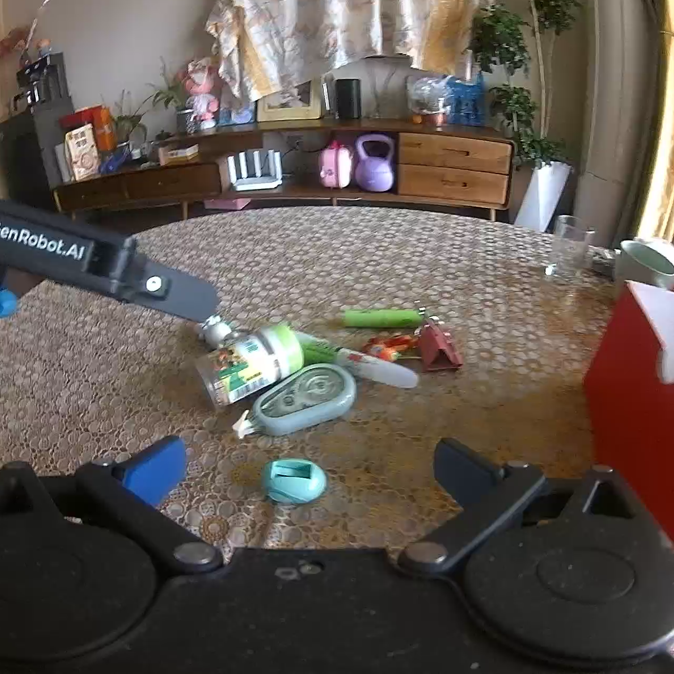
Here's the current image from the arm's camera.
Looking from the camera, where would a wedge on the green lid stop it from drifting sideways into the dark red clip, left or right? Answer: Right
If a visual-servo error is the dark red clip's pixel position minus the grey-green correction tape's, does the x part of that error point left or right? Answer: Right
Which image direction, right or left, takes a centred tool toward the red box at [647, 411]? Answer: Right
